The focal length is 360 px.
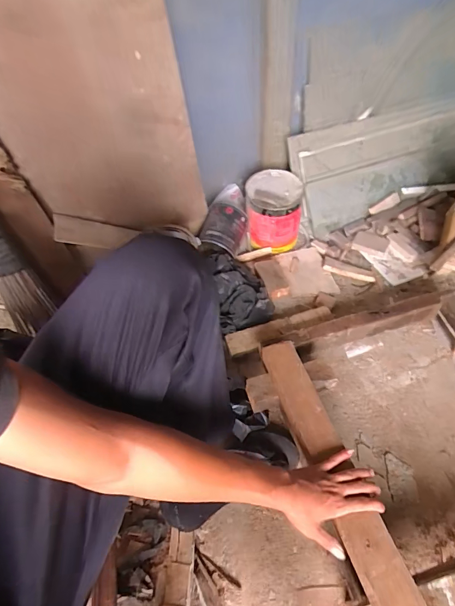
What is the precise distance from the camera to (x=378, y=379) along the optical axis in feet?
2.58

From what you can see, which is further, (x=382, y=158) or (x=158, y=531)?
(x=382, y=158)

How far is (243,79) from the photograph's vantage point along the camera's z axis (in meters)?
1.08

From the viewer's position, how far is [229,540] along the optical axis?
23.78 inches

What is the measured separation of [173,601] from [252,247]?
2.809ft

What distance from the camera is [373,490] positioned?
1.633ft

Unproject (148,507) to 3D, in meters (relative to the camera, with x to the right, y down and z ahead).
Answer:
(-0.150, 0.404, 0.673)

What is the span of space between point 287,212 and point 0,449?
835 millimetres

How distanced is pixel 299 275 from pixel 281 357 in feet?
1.22

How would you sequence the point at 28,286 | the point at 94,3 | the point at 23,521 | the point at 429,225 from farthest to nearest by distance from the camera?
the point at 429,225 > the point at 28,286 > the point at 94,3 > the point at 23,521

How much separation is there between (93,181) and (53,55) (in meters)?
0.23

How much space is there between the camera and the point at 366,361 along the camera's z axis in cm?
81.7

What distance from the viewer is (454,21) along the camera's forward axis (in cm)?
111.2

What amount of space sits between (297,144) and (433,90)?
50.9 cm

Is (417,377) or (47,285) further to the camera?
(47,285)

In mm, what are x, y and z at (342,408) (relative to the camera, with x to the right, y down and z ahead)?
(255, 236, 746)

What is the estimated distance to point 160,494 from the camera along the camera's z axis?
14.61 inches

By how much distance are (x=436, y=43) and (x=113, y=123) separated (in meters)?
0.94

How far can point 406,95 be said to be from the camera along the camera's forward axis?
113.2cm

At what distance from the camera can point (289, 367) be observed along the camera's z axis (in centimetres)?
65.9

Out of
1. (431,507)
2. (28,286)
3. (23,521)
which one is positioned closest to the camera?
(23,521)

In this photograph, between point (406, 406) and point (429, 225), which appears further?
point (429, 225)

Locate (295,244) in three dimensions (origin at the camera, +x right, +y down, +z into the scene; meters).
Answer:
(0.206, -0.156, 1.076)
